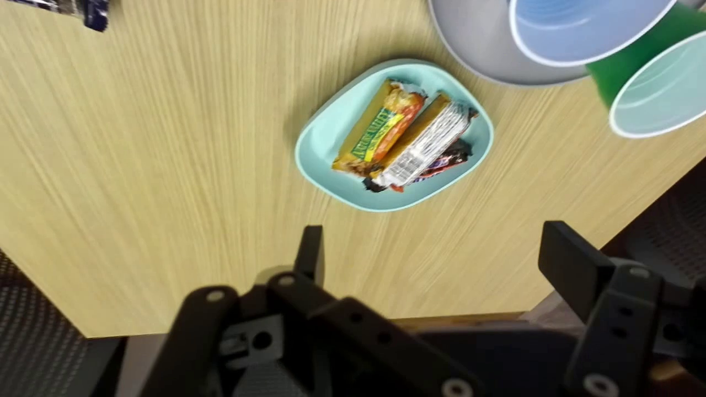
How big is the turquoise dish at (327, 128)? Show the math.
True span ≈ 18.3 cm
Opposite edges: (324, 190), (464, 87)
Span in the image = sqrt((464 - 324)^2 + (190 - 87)^2) = 174 px
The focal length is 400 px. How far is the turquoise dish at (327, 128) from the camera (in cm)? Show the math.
Depth = focal length * true span / span in the image = 400 * 18.3 / 174 = 42.1 cm
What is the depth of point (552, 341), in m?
0.089
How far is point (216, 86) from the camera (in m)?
0.367
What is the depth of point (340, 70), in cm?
37.0
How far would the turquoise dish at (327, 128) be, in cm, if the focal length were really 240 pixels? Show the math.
Depth = focal length * true span / span in the image = 240 * 18.3 / 174 = 25.2 cm
